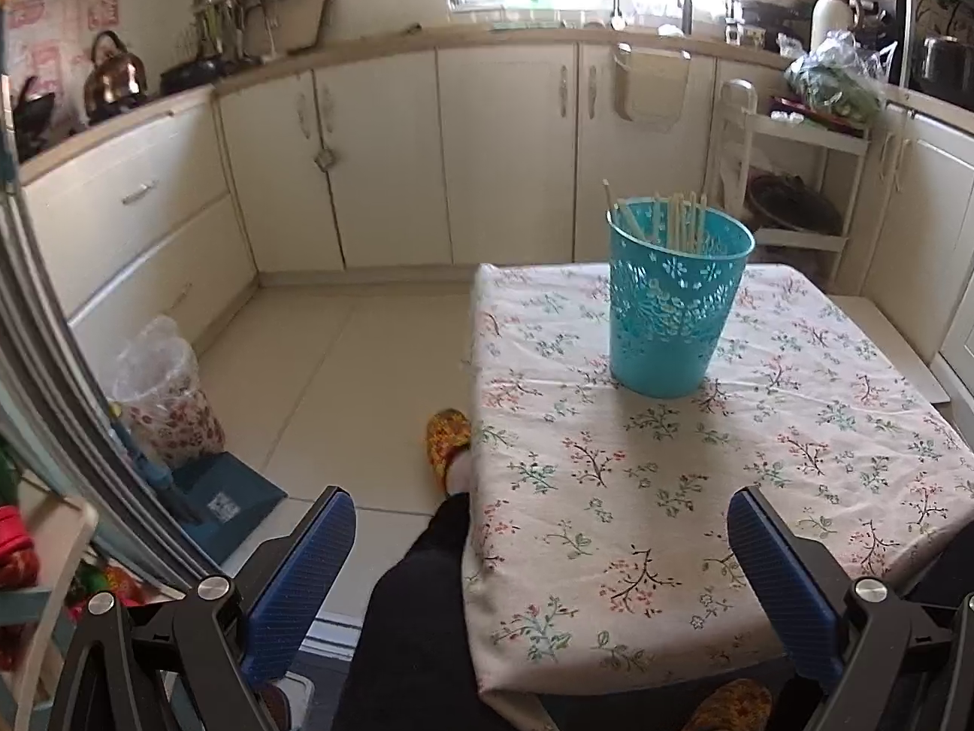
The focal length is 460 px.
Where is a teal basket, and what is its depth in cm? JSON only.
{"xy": [679, 295], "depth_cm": 35.9}
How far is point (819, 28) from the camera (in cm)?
89.0
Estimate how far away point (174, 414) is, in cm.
73.7
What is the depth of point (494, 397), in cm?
43.3
